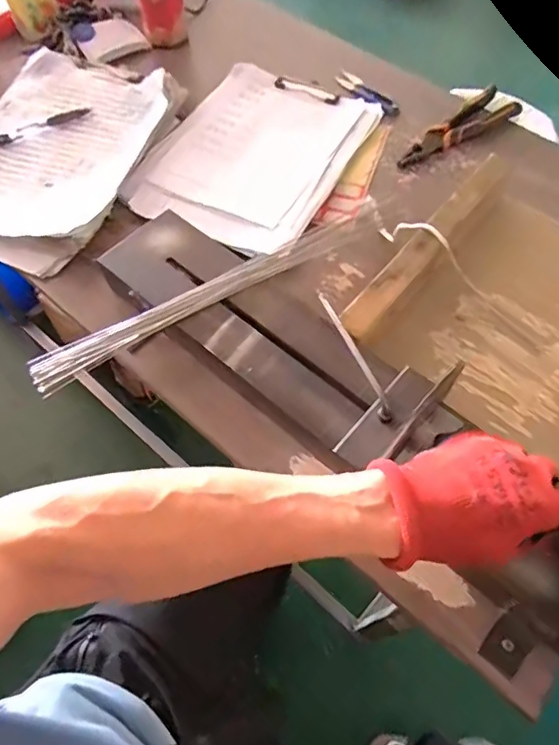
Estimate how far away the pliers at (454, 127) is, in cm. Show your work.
Edges: (400, 170), (513, 100)
Physical span across the view ≈ 17.6 cm
Apparent span = √((513 − 400)² + (170 − 100)²) = 133 px
Focal length ≈ 530 px
Depth = focal length × physical span ÷ apparent span = 530 × 17.6 ÷ 133 = 70.1 cm
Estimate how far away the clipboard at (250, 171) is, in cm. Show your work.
Edges: (119, 196), (382, 110)
Physical span across the view ≈ 34.7 cm
Apparent span = √((382 − 119)² + (196 − 110)²) = 277 px
Depth = focal length × physical span ÷ apparent span = 530 × 34.7 ÷ 277 = 66.4 cm
